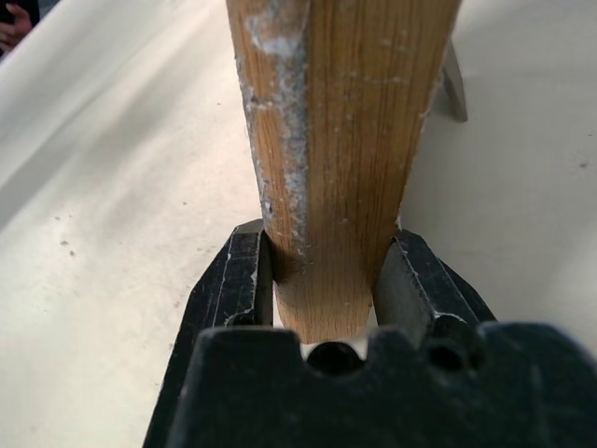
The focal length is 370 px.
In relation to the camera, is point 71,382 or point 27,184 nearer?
point 71,382

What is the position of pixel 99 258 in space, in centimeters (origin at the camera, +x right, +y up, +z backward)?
(-11.0, -1.9, -20.7)

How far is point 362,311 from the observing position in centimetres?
10.9

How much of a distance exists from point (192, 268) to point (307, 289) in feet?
0.31

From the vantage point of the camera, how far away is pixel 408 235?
91 mm

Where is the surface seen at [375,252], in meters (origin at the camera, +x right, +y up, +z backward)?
(0.019, -0.007, -0.086)

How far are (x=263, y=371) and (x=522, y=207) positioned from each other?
0.362ft

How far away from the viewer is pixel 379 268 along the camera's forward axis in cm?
9.3

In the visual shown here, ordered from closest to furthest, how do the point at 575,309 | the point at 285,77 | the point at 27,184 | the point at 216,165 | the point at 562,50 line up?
the point at 285,77, the point at 575,309, the point at 562,50, the point at 216,165, the point at 27,184

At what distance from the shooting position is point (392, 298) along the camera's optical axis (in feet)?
0.28

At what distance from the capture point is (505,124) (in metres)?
0.14

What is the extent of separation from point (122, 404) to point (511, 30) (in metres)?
0.23

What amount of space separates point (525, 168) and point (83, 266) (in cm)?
22.2

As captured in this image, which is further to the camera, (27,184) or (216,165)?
(27,184)

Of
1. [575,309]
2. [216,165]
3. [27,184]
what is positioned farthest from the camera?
[27,184]

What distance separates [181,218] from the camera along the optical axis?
0.20 metres

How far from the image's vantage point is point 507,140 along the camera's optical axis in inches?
5.40

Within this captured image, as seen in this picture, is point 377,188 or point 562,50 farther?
point 562,50

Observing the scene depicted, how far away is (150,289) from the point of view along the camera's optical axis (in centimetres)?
17.9

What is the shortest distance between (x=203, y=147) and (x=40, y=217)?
135 mm

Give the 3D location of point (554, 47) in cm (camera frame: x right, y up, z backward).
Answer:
(10.7, 7.3, -15.0)

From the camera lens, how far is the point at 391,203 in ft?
0.24

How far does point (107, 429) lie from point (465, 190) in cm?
16.8
